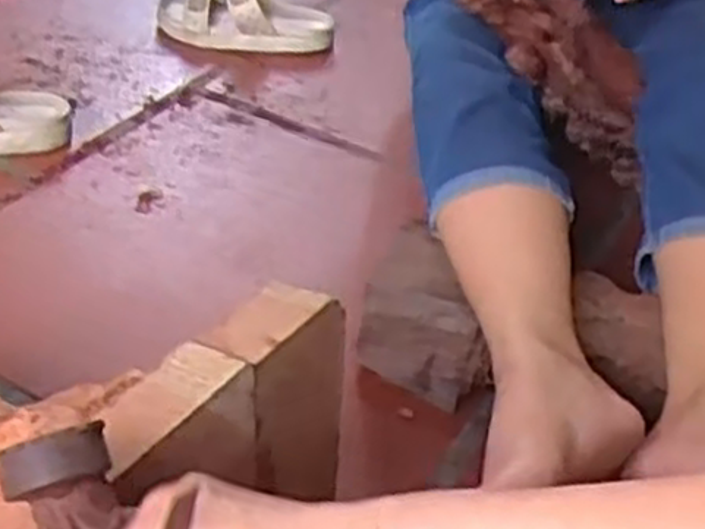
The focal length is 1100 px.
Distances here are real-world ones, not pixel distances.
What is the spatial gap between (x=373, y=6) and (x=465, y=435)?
83.6 cm

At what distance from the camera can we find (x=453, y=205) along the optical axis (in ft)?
2.97

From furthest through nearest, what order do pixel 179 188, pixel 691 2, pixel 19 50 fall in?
pixel 19 50 > pixel 179 188 > pixel 691 2

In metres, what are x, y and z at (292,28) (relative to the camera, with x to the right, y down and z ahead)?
(-0.076, -0.300, 1.401)

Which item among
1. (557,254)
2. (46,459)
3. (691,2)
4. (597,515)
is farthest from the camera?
(691,2)

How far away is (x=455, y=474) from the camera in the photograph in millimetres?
858

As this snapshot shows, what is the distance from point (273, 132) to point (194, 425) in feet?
2.42

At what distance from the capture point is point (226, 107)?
1279mm

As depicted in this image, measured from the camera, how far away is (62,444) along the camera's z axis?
17.47 inches

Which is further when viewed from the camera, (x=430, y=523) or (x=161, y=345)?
(x=161, y=345)

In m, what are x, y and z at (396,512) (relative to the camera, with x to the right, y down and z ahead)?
(0.014, 0.082, 0.365)

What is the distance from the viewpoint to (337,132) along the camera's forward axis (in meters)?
1.26

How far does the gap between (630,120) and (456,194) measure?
217 millimetres

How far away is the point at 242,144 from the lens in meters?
1.22

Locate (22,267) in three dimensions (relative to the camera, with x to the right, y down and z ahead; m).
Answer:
(-0.293, 0.003, 0.972)

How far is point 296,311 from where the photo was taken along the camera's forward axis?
24.88 inches

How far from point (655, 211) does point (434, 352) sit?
0.692 ft

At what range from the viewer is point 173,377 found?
22.50 inches

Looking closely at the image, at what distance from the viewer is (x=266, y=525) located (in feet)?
1.20

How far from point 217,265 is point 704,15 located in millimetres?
492

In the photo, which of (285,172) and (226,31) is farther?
(226,31)

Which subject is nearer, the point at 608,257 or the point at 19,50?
the point at 608,257

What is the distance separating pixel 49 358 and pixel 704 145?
0.56 metres
